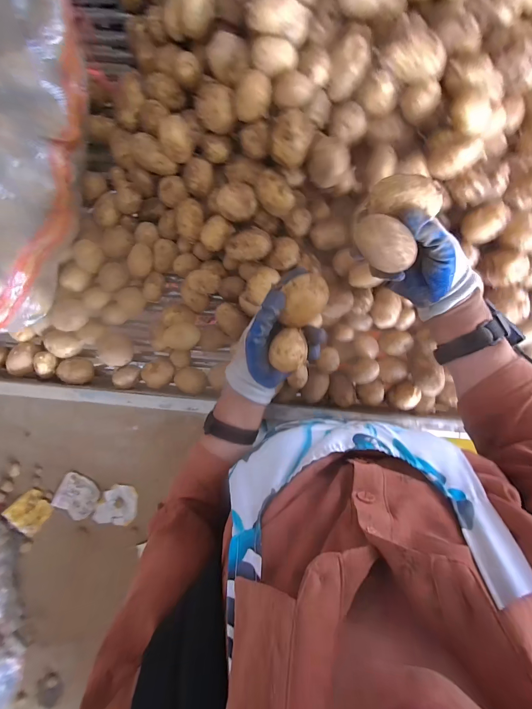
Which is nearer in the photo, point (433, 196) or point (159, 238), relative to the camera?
point (433, 196)

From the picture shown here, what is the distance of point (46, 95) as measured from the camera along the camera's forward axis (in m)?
0.431

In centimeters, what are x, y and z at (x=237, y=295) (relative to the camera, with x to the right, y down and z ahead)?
(-5.4, -11.2, 55.8)

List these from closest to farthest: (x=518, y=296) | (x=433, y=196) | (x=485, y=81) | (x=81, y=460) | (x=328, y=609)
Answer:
(x=328, y=609) → (x=433, y=196) → (x=485, y=81) → (x=518, y=296) → (x=81, y=460)

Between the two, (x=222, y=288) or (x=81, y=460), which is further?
(x=81, y=460)

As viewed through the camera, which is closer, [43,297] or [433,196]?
[433,196]

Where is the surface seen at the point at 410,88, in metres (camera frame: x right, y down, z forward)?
(0.200, -0.370, 0.407)

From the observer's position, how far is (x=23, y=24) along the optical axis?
410 mm

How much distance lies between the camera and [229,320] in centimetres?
53.1

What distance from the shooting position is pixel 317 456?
276 mm

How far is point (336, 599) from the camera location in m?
0.158

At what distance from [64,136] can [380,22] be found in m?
0.500

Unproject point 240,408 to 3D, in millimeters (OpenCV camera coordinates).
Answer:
(-34, 72, 394)

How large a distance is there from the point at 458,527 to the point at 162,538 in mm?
280

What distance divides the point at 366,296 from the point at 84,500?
1.772m

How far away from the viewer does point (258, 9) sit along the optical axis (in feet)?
1.214

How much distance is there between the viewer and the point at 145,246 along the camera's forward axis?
0.536 m

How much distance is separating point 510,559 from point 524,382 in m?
0.220

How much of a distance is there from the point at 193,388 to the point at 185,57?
532 mm

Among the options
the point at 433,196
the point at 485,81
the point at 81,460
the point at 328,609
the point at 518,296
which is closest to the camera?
the point at 328,609

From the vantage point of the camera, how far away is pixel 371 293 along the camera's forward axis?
495 millimetres

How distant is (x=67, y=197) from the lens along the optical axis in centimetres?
47.7

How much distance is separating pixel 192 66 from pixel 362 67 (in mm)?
253
